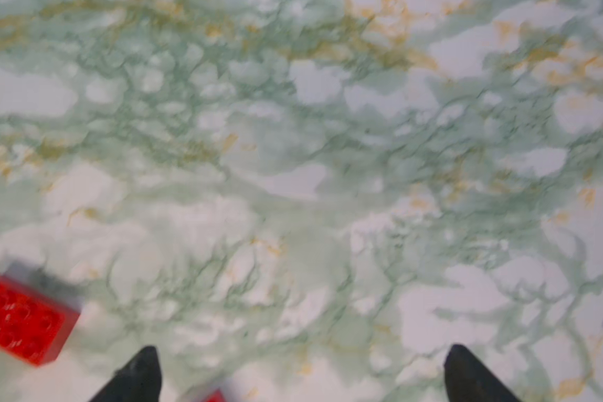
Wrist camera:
[request] Suppose the gripper extends 20 centimeters forward. Do the fingertips end up short of the point level with the small brick at [6, 313]? (yes/no)
[reply] no
[request] Is the gripper to the right or left of the small brick at [6, 313] in the image?
[reply] right
